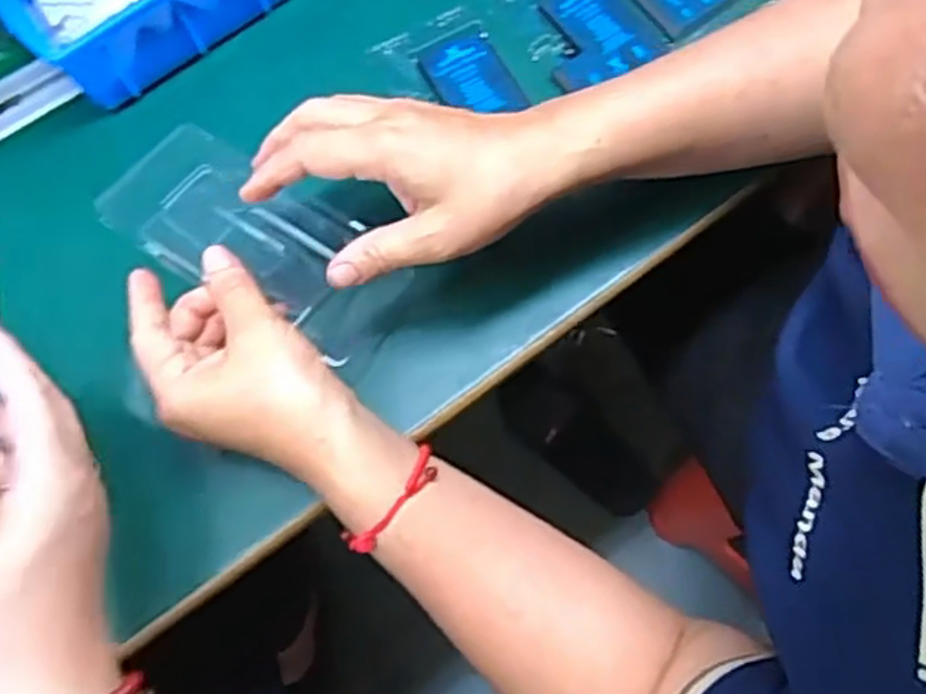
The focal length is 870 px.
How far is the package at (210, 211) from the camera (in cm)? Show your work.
Endpoints: (126, 171), (385, 330)
Physical size ≈ 16.6 cm
Size in the image = √((385 - 126)² + (330 - 171)²) = 304 px
Distance = focal length · physical size / size in the image = 870 · 16.6 / 304 = 47.5 cm
